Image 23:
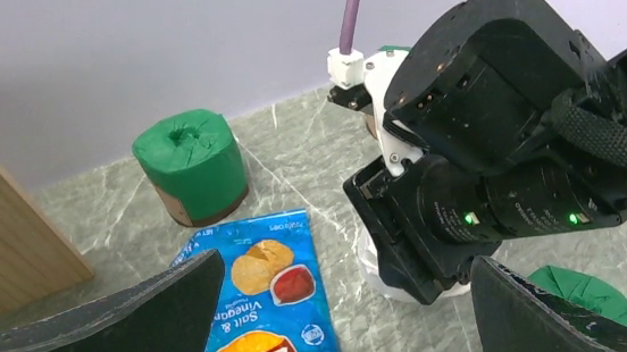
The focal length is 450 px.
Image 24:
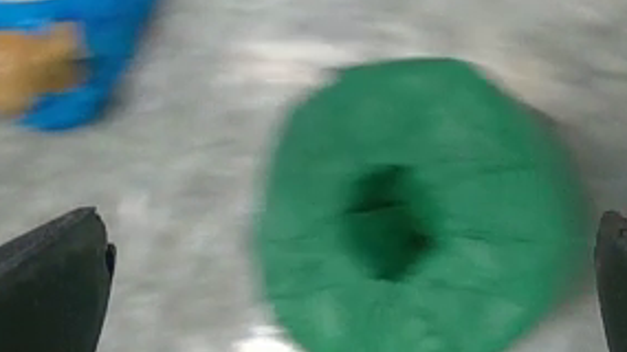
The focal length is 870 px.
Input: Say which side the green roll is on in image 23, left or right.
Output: left
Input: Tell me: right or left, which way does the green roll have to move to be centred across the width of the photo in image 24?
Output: left
